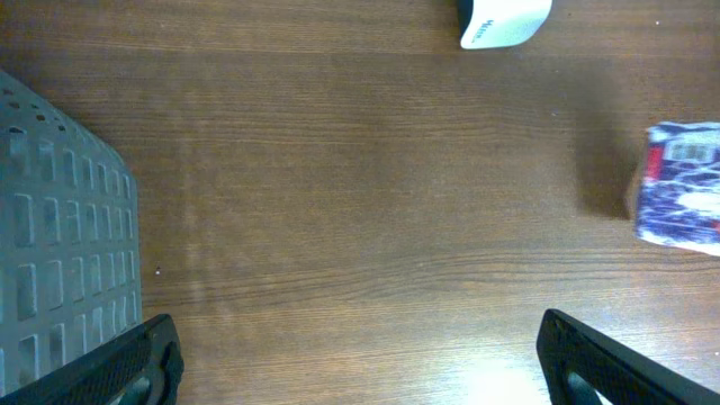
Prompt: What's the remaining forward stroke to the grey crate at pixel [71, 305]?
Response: About 105 mm.

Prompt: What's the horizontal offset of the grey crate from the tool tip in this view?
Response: Left: 183 mm.

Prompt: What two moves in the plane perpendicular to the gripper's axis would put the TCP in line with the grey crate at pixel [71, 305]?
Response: Left: 183 mm / down: 86 mm.

